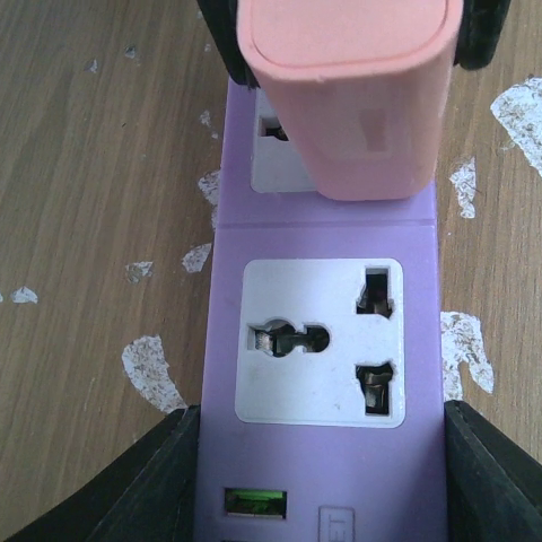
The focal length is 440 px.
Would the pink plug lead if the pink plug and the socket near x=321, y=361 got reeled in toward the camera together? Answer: yes
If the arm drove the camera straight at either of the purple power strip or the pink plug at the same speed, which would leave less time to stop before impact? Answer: the pink plug
